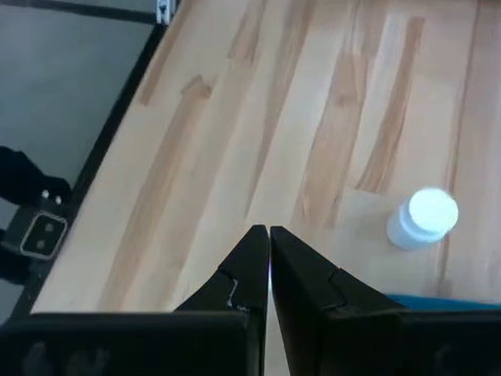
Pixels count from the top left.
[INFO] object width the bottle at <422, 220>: 4.0 centimetres
